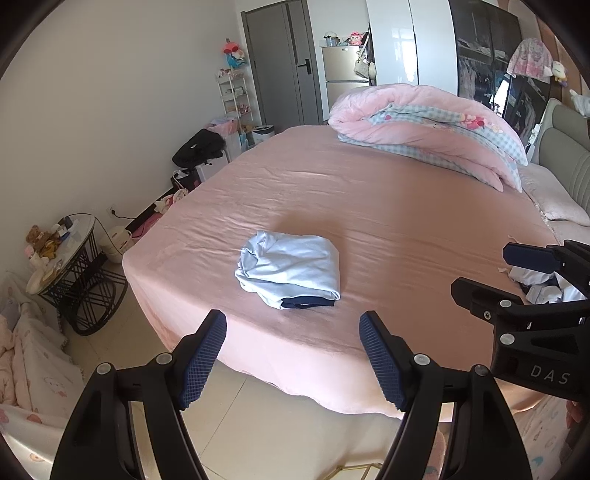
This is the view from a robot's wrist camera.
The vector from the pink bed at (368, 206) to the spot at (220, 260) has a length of 43.3 cm.
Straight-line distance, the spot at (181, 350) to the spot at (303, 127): 160.2 cm.
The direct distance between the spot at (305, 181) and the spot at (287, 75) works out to 233.9 cm.
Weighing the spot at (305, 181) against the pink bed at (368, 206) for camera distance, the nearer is the pink bed at (368, 206).
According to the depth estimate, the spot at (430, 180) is 71.3 cm from the camera.
